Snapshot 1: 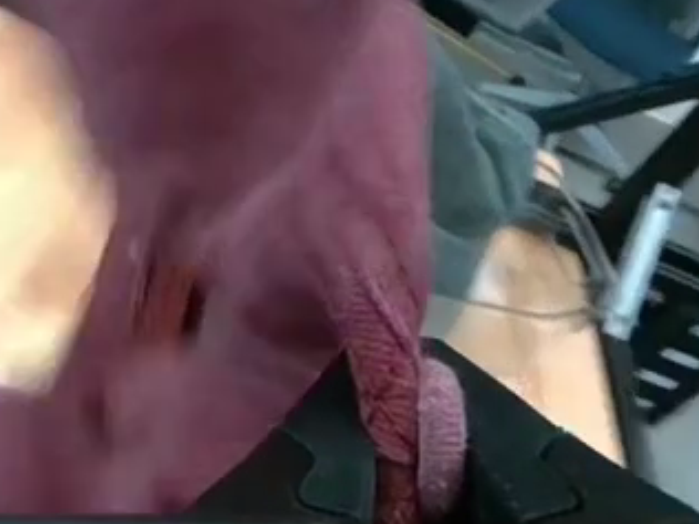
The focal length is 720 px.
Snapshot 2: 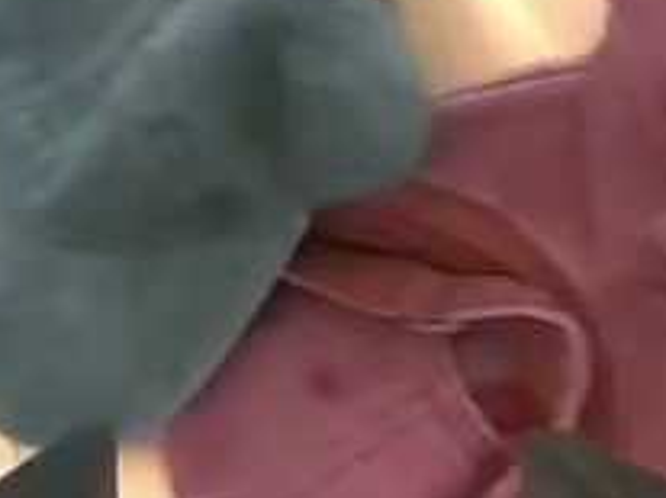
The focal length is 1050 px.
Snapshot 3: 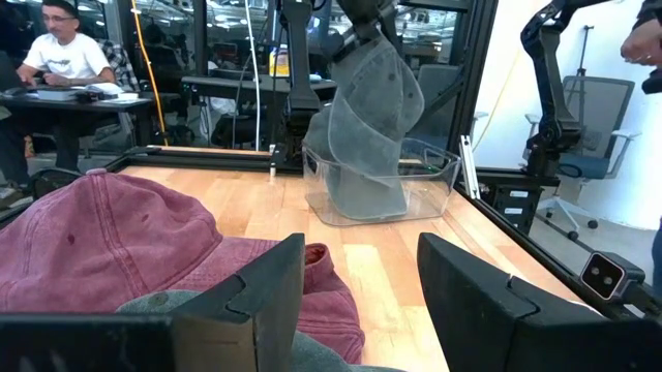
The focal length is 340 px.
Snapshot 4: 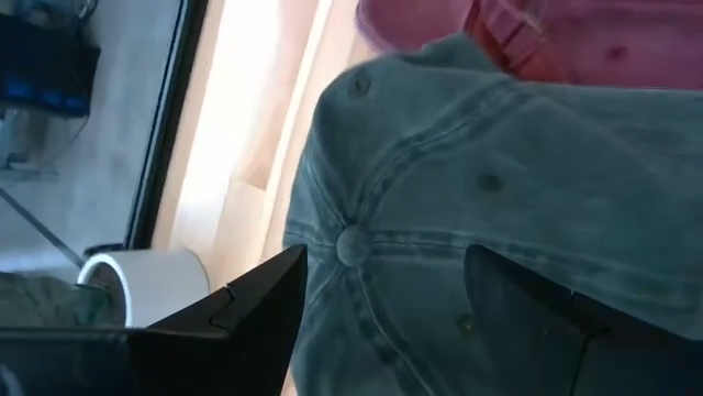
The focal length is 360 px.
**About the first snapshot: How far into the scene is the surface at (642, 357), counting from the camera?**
84.2 cm.

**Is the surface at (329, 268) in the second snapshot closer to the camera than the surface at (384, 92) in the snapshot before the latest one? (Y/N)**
Y.

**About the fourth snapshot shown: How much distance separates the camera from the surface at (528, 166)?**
14.7 cm.

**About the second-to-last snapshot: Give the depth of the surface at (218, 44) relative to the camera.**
259.5 cm.

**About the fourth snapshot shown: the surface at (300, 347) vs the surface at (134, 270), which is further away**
The surface at (134, 270).

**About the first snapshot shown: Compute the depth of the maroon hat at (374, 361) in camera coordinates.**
8.4 cm.

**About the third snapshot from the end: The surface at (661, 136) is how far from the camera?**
28.8 cm.

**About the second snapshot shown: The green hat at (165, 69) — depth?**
26.6 cm.

